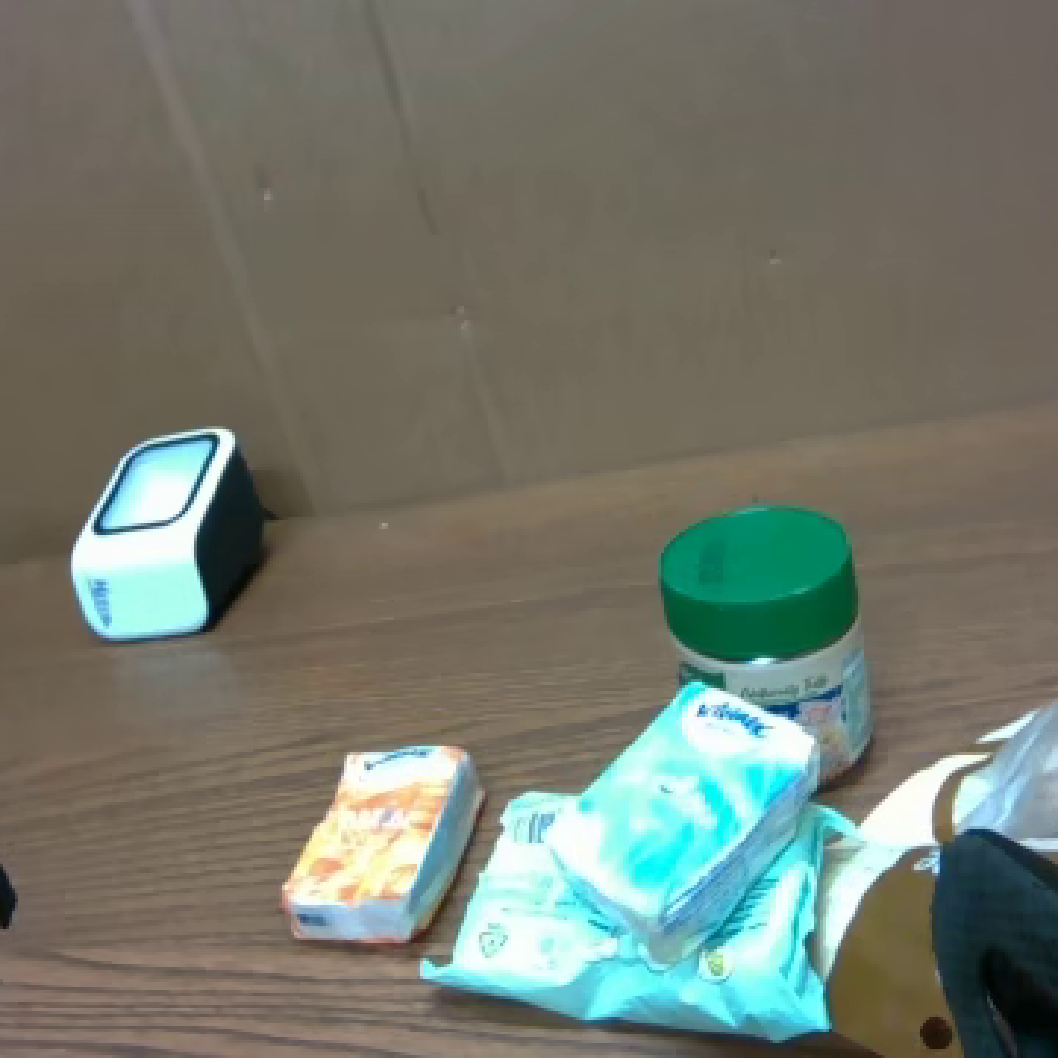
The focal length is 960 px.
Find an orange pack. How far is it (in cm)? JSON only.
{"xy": [386, 847], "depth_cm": 33.1}
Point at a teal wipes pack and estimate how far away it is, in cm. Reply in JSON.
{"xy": [551, 956], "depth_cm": 28.0}
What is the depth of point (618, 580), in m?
0.507
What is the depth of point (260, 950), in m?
0.340
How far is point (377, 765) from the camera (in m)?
0.372
